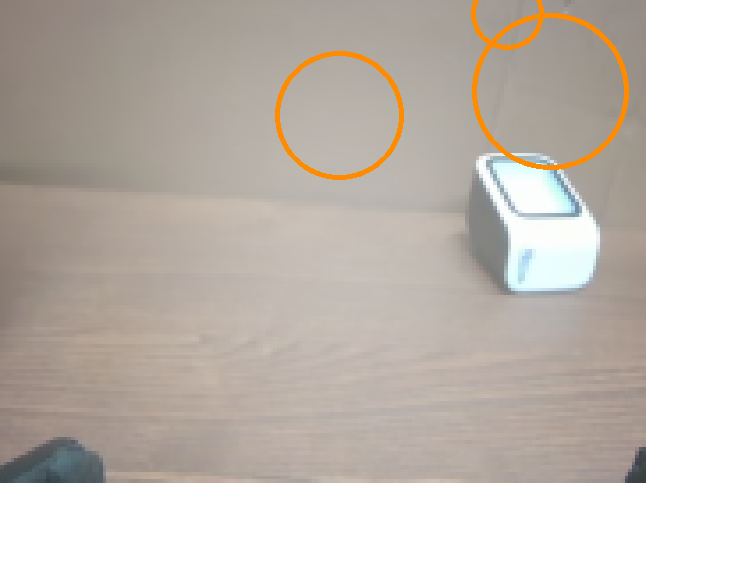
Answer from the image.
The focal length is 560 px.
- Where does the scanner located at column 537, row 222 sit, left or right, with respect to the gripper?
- Right
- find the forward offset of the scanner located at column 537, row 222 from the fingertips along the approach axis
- 373 millimeters
